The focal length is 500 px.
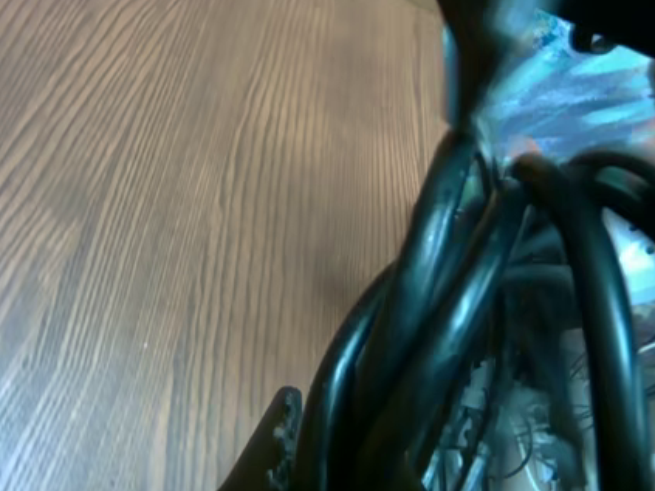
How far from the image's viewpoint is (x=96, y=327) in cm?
35.1

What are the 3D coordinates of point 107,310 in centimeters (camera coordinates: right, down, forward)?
(-15.6, 4.6, 36.0)

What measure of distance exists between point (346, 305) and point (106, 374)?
7.86 inches

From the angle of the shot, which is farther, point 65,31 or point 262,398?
point 65,31

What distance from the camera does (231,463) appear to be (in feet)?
1.14

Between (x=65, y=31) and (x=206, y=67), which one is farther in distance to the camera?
(x=206, y=67)

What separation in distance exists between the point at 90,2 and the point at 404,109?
1.195 ft

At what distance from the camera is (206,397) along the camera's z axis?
36.0cm

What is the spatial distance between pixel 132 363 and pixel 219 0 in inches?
16.91

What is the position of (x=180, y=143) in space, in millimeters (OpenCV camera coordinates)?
(-133, -93, 457)

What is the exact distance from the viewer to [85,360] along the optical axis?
339 mm

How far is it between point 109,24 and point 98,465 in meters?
0.40

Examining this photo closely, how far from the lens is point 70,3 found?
482 mm

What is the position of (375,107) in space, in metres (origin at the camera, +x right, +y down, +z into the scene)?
(0.058, -0.166, 0.604)

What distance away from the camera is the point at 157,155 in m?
0.44

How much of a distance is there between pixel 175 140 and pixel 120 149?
0.05 meters

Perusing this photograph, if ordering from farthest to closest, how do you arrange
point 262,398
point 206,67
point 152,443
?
point 206,67 → point 262,398 → point 152,443

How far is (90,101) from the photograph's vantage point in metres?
0.44

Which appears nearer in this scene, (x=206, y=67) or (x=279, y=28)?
(x=206, y=67)

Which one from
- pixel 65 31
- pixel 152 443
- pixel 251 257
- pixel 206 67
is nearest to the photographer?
pixel 152 443

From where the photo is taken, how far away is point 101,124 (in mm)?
432

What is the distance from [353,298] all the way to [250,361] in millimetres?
115

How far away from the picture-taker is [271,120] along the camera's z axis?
1.708 feet
